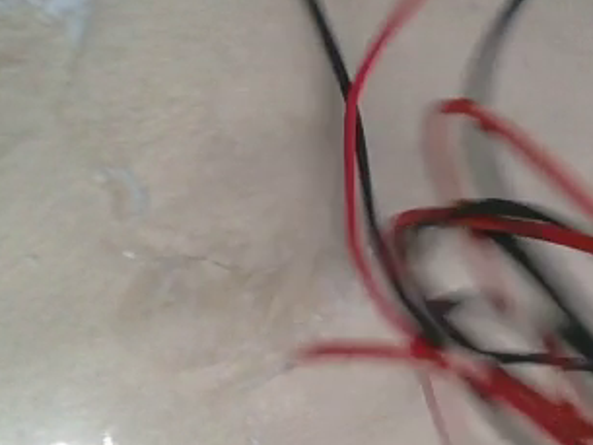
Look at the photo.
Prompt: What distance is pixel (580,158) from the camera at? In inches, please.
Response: Approximately 12.3 in.

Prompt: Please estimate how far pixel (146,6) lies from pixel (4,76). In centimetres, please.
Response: About 3.3 cm.

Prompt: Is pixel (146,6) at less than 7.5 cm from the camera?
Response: no

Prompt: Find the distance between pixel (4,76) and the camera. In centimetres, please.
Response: About 14.7 cm from the camera.

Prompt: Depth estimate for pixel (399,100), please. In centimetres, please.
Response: Roughly 22.5 cm from the viewpoint.

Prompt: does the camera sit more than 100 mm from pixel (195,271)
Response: yes

